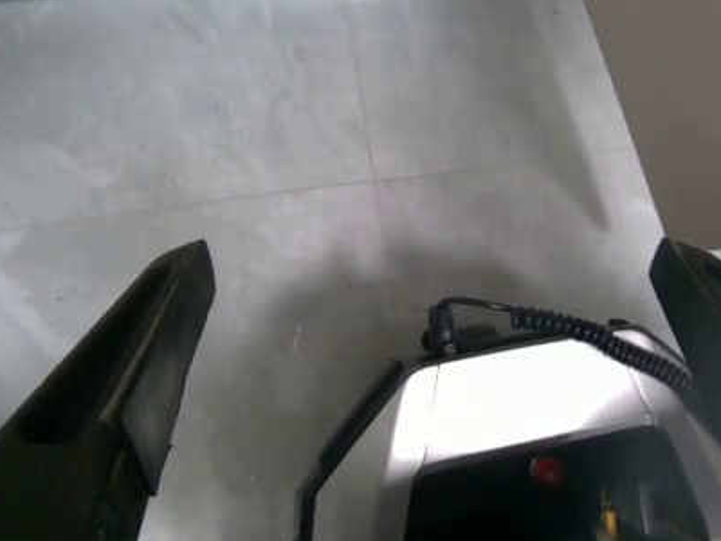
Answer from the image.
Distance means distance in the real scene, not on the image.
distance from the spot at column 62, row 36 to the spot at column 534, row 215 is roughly 62.7cm
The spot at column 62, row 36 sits 70.6cm from the camera.
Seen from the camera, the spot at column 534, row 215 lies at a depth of 80.2cm.
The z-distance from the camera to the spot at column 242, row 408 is 75.2cm.
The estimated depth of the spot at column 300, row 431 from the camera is 76.4cm.
